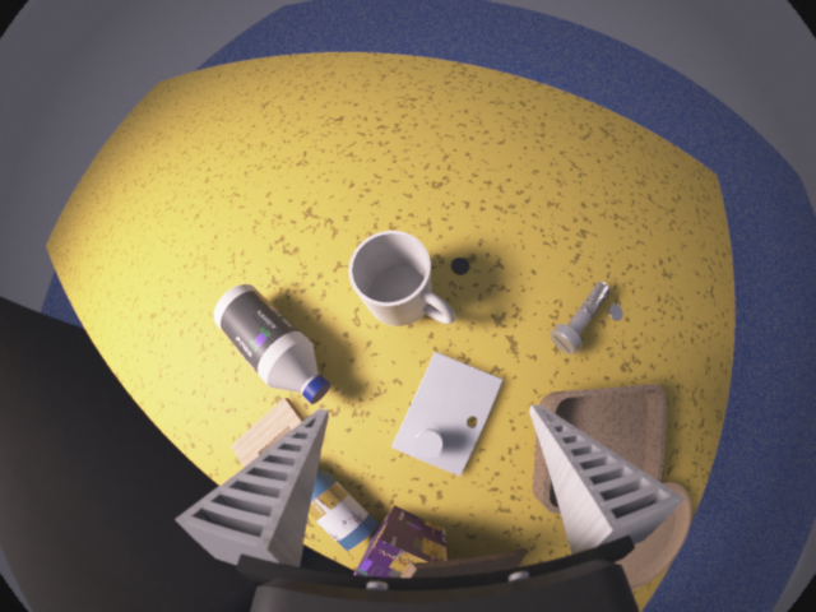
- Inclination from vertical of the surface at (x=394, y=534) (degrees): 0
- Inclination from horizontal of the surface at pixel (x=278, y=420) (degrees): 0
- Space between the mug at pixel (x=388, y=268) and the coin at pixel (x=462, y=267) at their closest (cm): 3
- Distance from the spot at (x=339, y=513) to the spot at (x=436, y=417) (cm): 14
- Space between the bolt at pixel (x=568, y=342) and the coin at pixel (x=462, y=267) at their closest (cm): 12
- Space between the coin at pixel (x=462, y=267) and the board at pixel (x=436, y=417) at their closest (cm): 10
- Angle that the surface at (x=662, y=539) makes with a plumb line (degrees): 89
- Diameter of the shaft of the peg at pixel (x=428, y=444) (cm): 3
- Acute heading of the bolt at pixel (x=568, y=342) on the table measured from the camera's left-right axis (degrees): 44
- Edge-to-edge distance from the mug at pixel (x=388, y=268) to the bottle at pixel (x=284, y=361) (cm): 7
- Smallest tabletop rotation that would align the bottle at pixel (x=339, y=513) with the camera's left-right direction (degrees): 46
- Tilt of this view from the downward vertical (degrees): 18
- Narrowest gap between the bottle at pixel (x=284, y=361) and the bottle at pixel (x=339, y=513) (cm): 6
